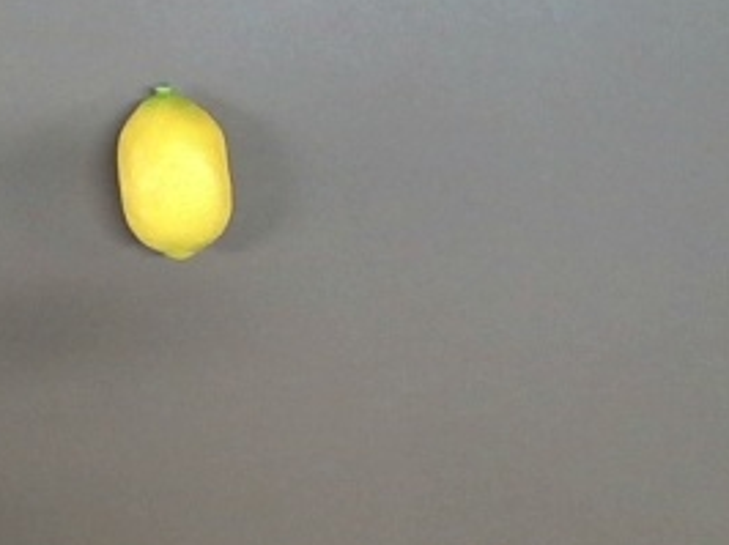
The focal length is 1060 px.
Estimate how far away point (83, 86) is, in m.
0.596
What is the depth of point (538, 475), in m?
0.638
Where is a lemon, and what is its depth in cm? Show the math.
Location: (176, 184)
Edge pixels: (163, 85), (184, 259)
Size in pixels = sqrt((184 - 163)^2 + (259 - 85)^2) = 175 px
Real size ≈ 9.4 cm
Depth = focal length * real size / size in pixels = 1060 * 9.4 / 175 = 56.9 cm
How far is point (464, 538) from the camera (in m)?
0.645
